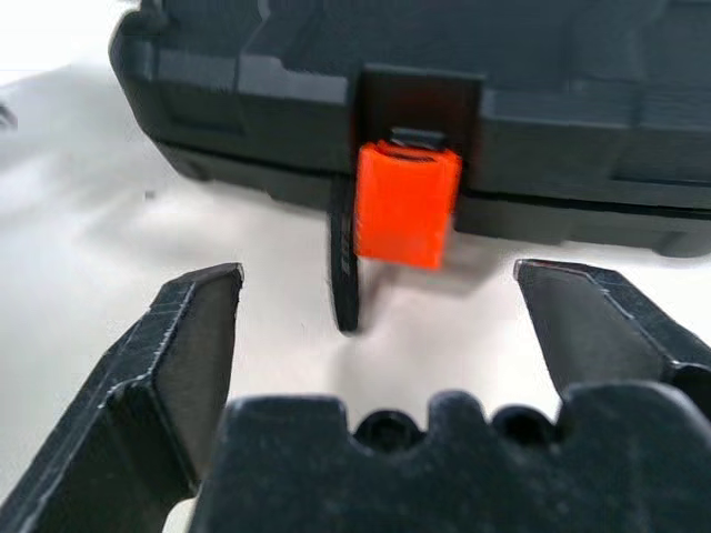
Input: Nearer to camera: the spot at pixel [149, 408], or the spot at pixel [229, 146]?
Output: the spot at pixel [149, 408]
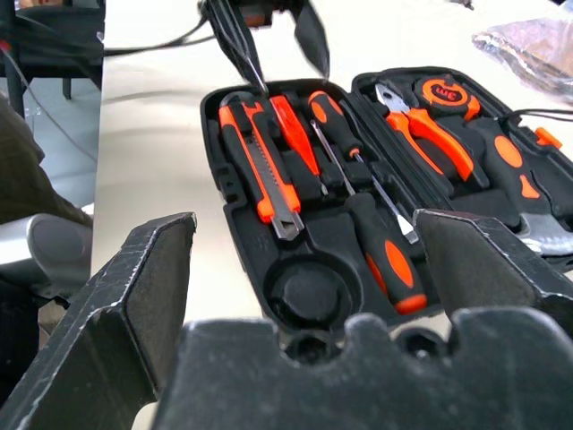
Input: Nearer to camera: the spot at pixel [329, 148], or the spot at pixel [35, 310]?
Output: the spot at pixel [329, 148]
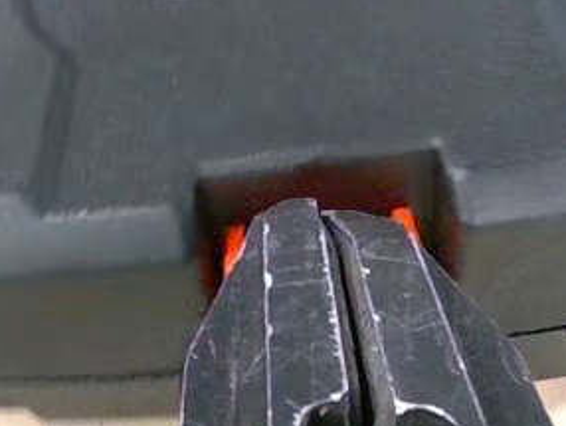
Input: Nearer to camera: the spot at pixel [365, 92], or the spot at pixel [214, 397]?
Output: the spot at pixel [214, 397]
